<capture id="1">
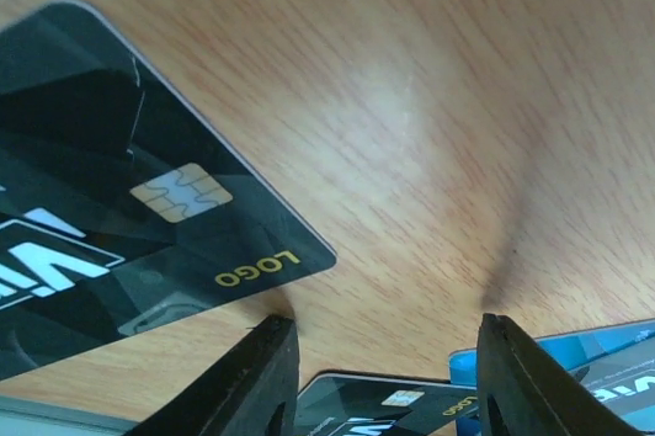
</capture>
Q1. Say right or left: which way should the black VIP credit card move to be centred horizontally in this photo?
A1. right

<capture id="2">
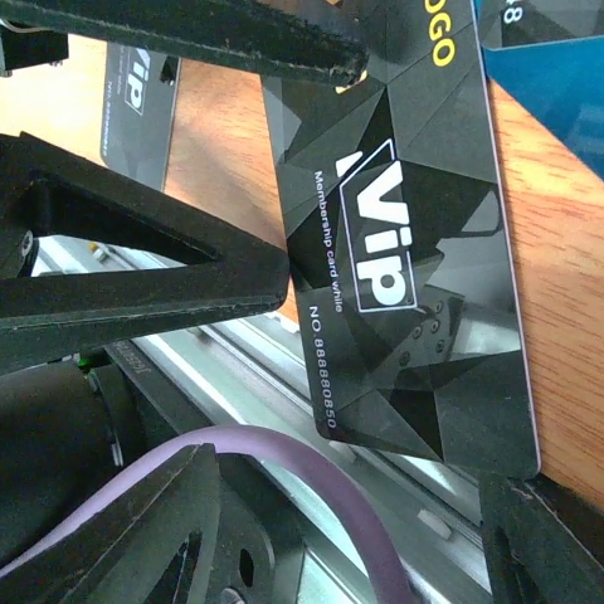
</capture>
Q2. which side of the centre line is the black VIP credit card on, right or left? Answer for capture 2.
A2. right

